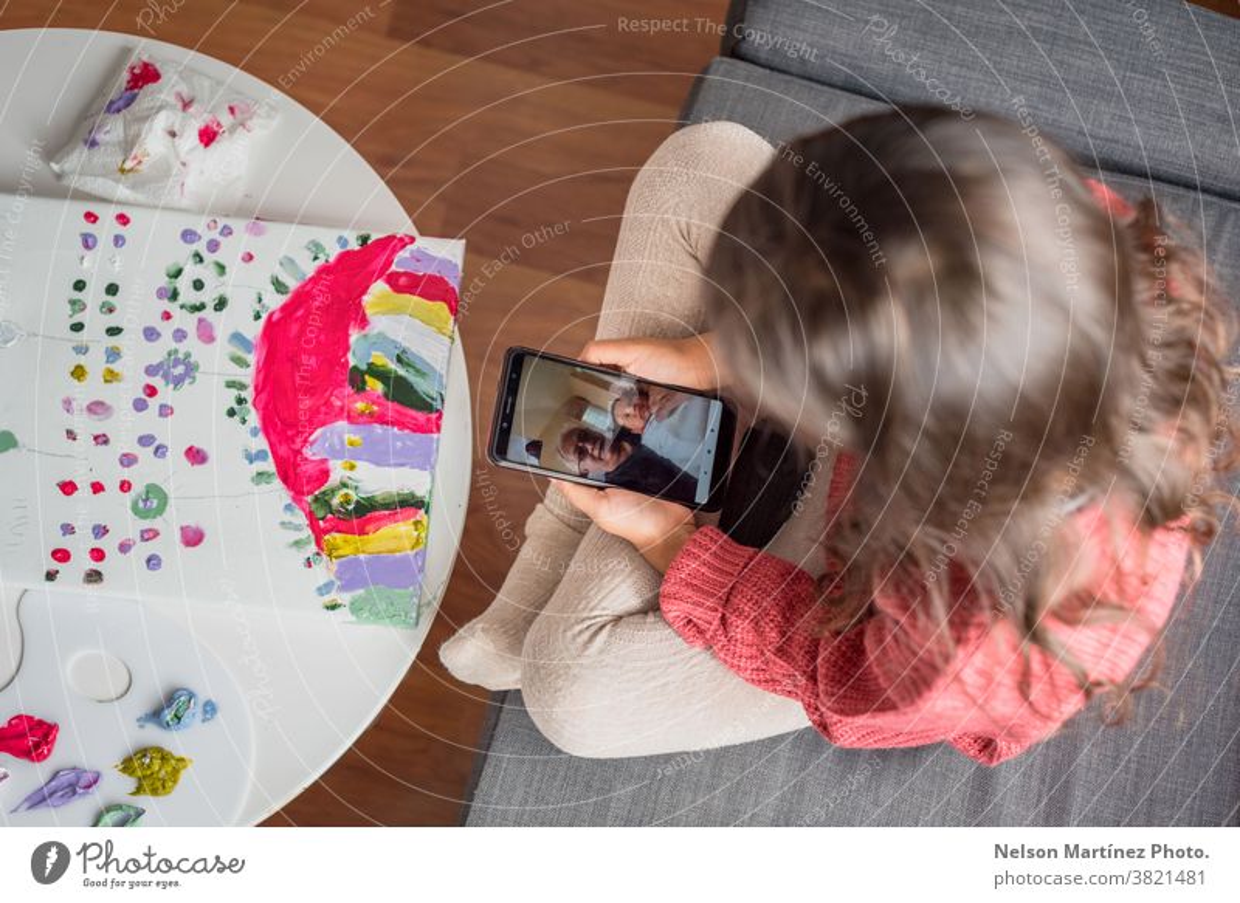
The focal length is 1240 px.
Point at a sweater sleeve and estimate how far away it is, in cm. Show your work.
Pixel: (744, 611)
Opposite edges: (681, 552), (812, 672)
Size in pixels = √((812 - 681)² + (672 - 552)²) = 178 px
Physical size ≈ 11.1 cm
Distance from the camera = focal length · physical size / size in pixels = 1240 · 11.1 / 178 = 77.3 cm
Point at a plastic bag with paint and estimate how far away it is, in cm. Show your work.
Pixel: (165, 138)
Opposite edges: (50, 161), (270, 124)
Size in pixels = √((270 - 50)² + (161 - 124)²) = 223 px
Physical size ≈ 15.7 cm
Distance from the camera = focal length · physical size / size in pixels = 1240 · 15.7 / 223 = 87.3 cm
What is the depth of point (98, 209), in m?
0.86
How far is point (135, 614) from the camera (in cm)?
82.7
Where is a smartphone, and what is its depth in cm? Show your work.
Pixel: (611, 429)
Opposite edges: (496, 401), (726, 457)
Size in pixels = √((726 - 496)² + (457 - 401)²) = 237 px
Physical size ≈ 15.2 cm
Distance from the camera = focal length · physical size / size in pixels = 1240 · 15.2 / 237 = 79.5 cm
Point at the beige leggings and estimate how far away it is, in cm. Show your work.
Pixel: (603, 573)
Opposite edges: (617, 755), (687, 127)
Size in pixels = √((687 - 617)² + (755 - 127)²) = 632 px
Physical size ≈ 42.0 cm
Distance from the camera = focal length · physical size / size in pixels = 1240 · 42.0 / 632 = 82.4 cm
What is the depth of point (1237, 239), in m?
0.94
